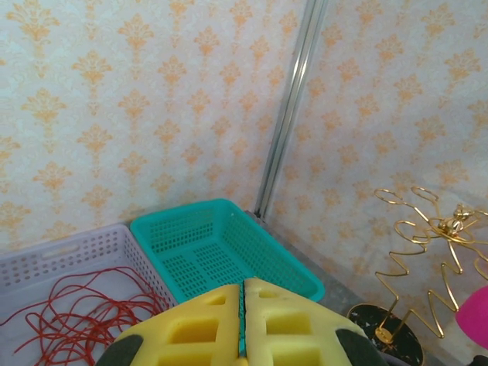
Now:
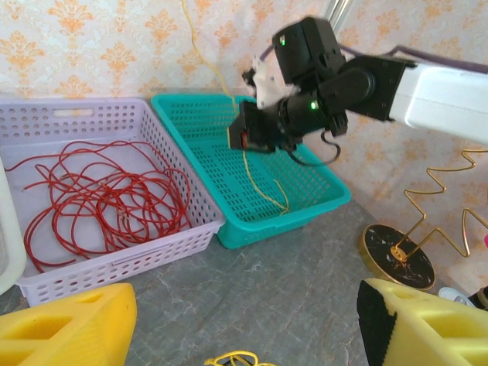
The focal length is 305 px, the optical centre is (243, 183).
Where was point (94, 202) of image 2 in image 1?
[83, 342]
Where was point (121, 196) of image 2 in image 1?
[109, 329]
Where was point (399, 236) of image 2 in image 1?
[382, 314]
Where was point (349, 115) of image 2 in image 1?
[317, 198]
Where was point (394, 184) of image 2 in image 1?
[369, 259]
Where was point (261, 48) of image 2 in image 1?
[225, 155]
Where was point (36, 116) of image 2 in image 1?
[26, 263]
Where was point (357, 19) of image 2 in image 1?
[306, 118]
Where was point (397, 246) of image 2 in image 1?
[382, 326]
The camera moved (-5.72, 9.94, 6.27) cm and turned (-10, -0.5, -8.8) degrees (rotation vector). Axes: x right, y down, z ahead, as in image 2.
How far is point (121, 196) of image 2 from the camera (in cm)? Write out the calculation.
Same point in image 1: (109, 329)
Lens distortion: small
With the camera's turn undone = (109, 329) rotated by (10, 0.5, 8.8) degrees = (104, 248)
Shift in y = 248 - 196 = 52 px
Pixels from centre = 248 - 183 = 65 px
Depth = (focal length * move down - pixels from centre * move ahead) / shift = (305 * 9.94 - 65 * 6.27) / 52 = (3031.7 - 407.55) / 52 = 2624.15 / 52 = 50.5 cm
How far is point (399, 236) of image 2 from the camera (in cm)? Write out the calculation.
Same point in image 1: (382, 314)
Lens distortion: small
With the camera's turn undone = (382, 314) rotated by (10, 0.5, 8.8) degrees = (360, 274)
Shift in x = 360 - 399 = -39 px
Pixels from centre = 360 - 243 = 117 px
Depth = (focal length * move right - pixels from centre * move ahead) / shift = (305 * (-5.72) - 117 * 6.27) / (-39) = (-1744.6 - 733.59) / (-39) = -2478.19 / (-39) = 63.5 cm
